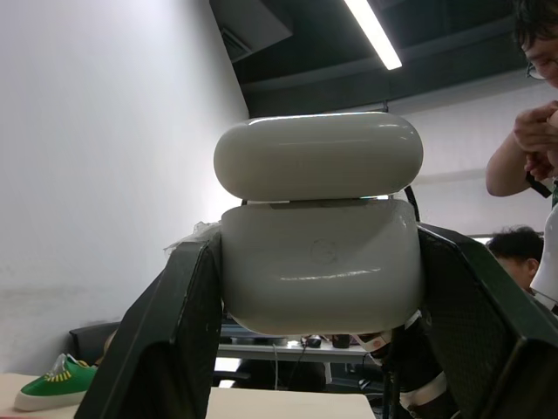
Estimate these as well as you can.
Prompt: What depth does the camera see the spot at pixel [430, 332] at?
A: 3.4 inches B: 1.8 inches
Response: A

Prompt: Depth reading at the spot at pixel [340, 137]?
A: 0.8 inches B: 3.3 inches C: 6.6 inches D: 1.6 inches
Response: B

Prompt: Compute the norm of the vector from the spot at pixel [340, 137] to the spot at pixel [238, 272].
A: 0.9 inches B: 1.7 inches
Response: B

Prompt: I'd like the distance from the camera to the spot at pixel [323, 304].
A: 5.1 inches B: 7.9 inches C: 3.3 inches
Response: C

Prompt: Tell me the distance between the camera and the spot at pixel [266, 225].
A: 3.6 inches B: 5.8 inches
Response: A

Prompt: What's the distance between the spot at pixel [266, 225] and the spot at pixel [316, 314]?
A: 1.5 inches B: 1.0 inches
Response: B

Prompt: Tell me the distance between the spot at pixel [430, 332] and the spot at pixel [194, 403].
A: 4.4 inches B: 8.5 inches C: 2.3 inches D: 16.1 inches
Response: C

